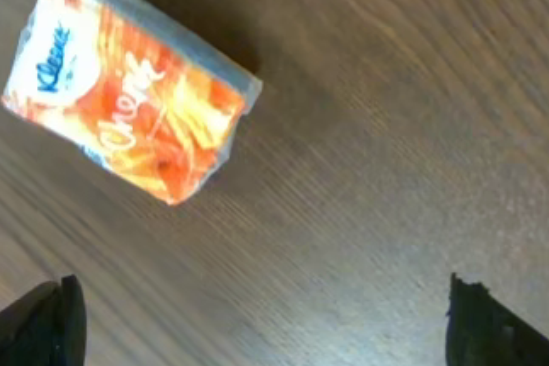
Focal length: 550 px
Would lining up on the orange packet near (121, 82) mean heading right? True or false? False.
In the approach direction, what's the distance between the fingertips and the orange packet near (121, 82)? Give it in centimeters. 9.1cm.
